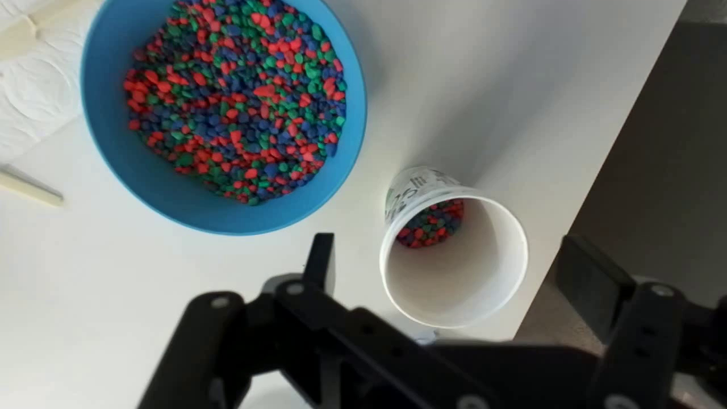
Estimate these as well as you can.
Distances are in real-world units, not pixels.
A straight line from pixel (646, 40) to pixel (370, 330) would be 36.8cm long.
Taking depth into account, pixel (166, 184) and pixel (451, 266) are 22.0cm apart.
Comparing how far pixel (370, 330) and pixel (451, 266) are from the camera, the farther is pixel (451, 266).
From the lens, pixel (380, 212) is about 36.6cm away.
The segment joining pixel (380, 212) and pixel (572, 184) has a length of 17.1cm.
